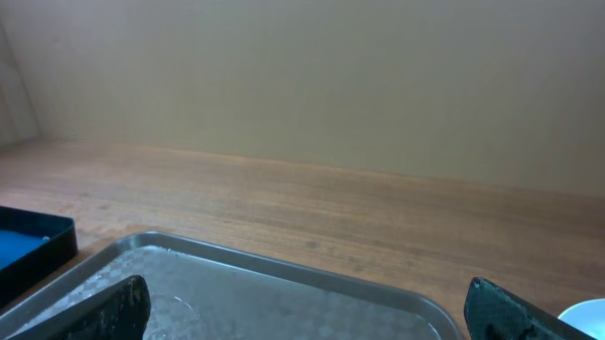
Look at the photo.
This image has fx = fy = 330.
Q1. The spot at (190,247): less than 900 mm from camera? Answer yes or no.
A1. Yes

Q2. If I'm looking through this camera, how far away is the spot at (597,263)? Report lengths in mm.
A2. 378 mm

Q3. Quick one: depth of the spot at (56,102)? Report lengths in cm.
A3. 84.8 cm

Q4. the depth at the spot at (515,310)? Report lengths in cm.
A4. 7.3 cm

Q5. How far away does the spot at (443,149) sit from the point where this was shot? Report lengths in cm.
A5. 57.3 cm

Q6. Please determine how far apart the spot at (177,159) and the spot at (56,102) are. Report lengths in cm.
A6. 41.4 cm

